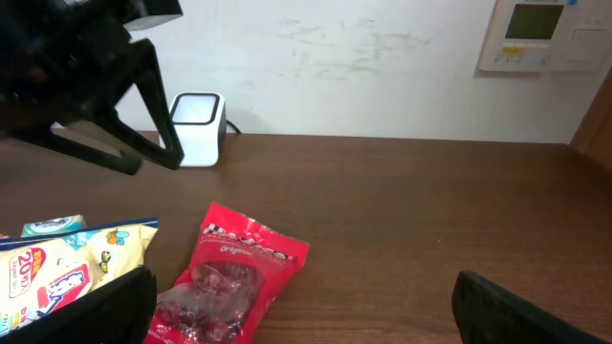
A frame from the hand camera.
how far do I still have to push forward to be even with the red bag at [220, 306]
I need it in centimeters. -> around 12.7 cm
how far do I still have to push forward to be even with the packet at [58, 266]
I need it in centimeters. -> around 11.9 cm
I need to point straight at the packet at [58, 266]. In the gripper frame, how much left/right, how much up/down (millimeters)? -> 197 mm left, 101 mm down
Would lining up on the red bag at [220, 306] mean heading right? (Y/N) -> N
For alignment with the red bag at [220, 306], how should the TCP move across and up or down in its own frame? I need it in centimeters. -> 7.4 cm left, 15.2 cm down
